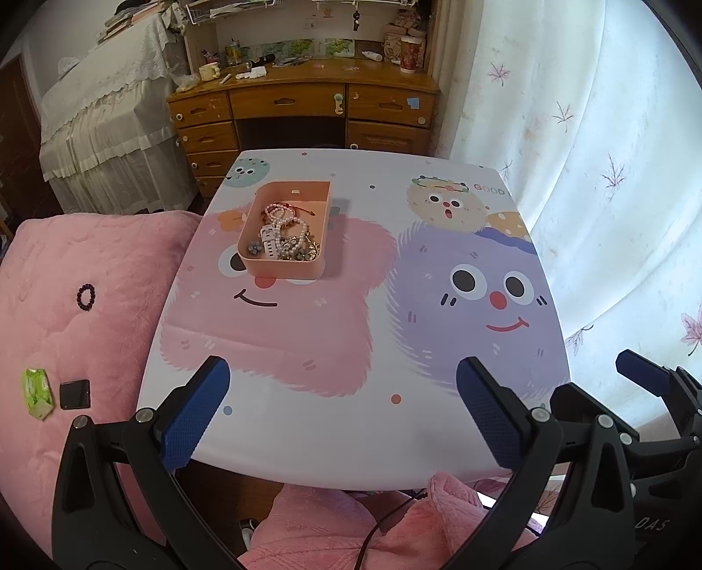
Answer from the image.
Prompt: How far into the scene is the pink tray at pixel (288, 265), counting from the camera? Reply in plain English.
Response: About 14.8 inches from the camera.

Prompt: Please compute the straight-line distance between pixel (246, 246) and the pink tray at pixel (288, 265). Reply in plain English.
Response: ~3.6 inches

Prompt: For this image, determine the depth of the counter at pixel (334, 351). Reply in plain English.
Response: 13.6 inches.

Prompt: From the camera, how far is pixel (134, 190)? Reply in plain English.
Response: 47.5 inches.

Prompt: Looking at this photo, would you say pixel (405, 127) is nearer to the camera than pixel (246, 246)?
Response: Nope.

Prompt: Tell me how far into the scene pixel (539, 251) sits, measured from the camera. Reply in plain English.
Response: It's 17.2 inches away.

